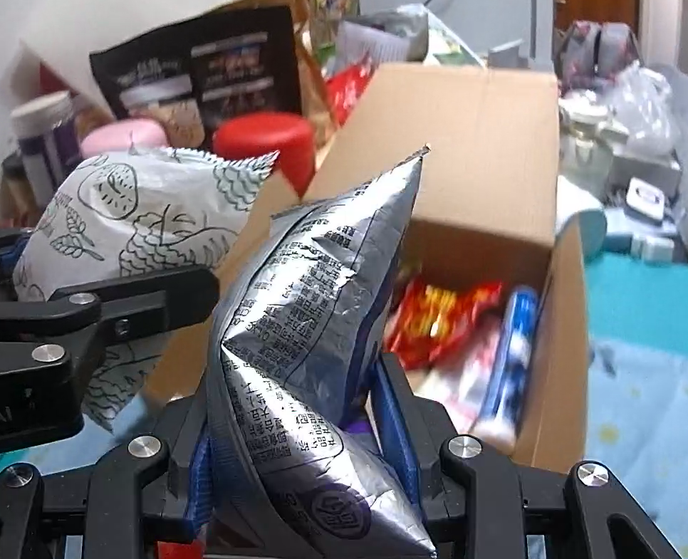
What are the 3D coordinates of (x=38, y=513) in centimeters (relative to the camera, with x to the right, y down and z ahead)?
(-5.3, 4.4, 5.6)

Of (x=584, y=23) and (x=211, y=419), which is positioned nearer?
(x=211, y=419)

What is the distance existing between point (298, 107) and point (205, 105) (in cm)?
10.8

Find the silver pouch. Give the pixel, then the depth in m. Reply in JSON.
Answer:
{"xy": [314, 330], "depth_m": 0.096}

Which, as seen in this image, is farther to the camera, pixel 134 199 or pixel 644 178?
pixel 644 178

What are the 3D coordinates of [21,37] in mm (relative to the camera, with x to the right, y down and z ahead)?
(-337, -252, 316)

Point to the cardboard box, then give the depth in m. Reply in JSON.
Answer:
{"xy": [464, 158], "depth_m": 0.394}

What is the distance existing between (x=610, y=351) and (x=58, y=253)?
40.7 centimetres

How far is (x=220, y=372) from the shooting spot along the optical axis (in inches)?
3.36

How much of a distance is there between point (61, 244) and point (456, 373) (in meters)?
0.287

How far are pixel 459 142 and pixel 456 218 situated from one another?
96 millimetres

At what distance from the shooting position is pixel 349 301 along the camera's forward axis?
0.100m

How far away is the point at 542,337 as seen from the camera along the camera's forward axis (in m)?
0.295

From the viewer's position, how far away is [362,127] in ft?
1.461

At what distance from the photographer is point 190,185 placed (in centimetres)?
11.8

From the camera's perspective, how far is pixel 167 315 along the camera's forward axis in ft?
0.380

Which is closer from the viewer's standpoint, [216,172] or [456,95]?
[216,172]

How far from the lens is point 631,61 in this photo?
0.583 metres

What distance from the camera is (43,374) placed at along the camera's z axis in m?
0.066
